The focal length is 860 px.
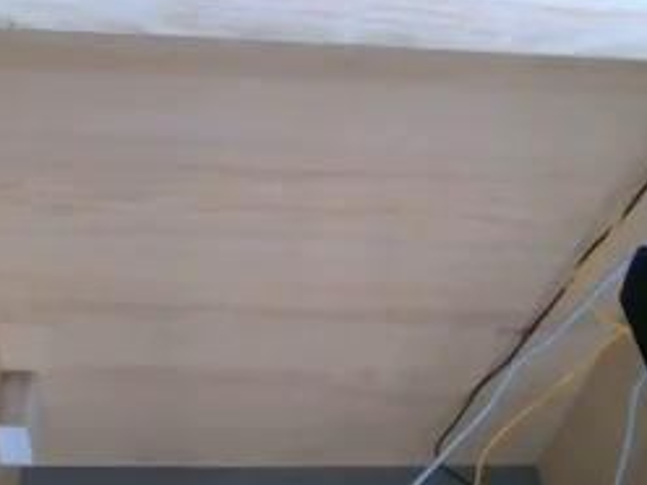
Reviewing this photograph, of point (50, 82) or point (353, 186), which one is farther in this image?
point (353, 186)

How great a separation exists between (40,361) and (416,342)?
0.429m

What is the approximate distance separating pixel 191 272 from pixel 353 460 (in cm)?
42.5

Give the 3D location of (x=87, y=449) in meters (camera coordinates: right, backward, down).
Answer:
(-0.306, -1.059, 0.268)

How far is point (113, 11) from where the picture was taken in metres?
0.211

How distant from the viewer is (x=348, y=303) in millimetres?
940

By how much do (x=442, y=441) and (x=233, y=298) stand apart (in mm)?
406

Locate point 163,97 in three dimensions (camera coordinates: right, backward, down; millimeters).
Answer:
(-139, -729, -121)

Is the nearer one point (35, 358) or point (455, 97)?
point (455, 97)

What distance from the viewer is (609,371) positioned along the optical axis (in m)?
1.036

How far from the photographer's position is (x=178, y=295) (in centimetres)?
89.5

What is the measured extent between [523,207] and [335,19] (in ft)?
2.257

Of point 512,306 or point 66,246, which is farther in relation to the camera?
point 512,306

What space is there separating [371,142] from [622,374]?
1.437 feet

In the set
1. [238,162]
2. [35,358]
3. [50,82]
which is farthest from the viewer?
[35,358]

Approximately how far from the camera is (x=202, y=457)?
1107mm

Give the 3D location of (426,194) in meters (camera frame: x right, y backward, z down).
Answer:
(0.095, -0.850, -0.043)

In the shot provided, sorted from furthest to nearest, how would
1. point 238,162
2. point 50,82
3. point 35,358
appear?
point 35,358
point 238,162
point 50,82

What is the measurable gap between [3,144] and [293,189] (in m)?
0.266

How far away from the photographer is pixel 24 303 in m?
0.864

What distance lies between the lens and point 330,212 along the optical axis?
84.7 cm

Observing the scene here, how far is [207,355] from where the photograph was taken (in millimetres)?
965

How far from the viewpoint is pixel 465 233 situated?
0.894 meters
